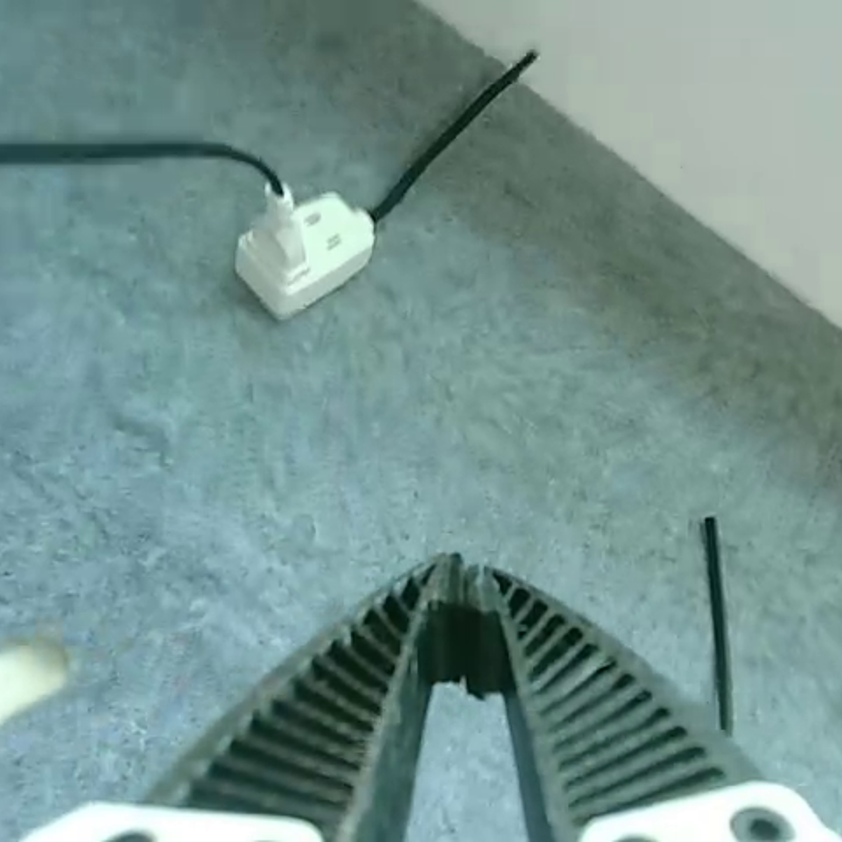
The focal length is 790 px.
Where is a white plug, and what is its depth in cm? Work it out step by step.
Position in the image: (307, 246)
Endpoints: (248, 285), (343, 202)
Apparent size = √((343 − 248)² + (285 − 202)²) = 126 px
Real size ≈ 4.9 cm
Depth = focal length × real size ÷ apparent size = 790 × 4.9 ÷ 126 = 30.7 cm
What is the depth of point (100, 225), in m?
0.300
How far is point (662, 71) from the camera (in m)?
0.390
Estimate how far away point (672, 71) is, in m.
0.387
